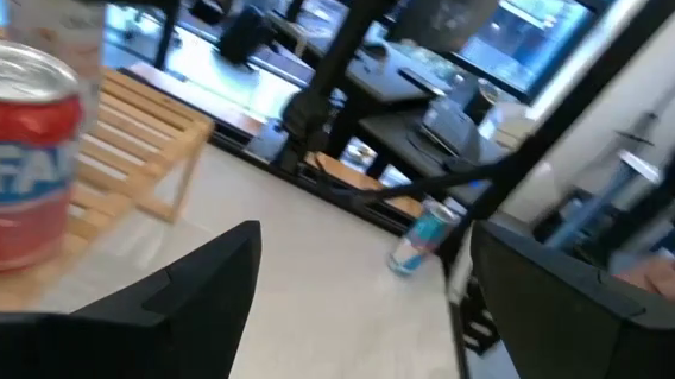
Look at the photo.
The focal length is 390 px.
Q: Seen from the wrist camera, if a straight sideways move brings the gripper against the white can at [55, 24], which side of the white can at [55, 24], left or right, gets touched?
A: Right
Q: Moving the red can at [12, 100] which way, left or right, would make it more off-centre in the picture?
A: Left
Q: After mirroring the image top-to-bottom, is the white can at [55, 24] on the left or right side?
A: Left
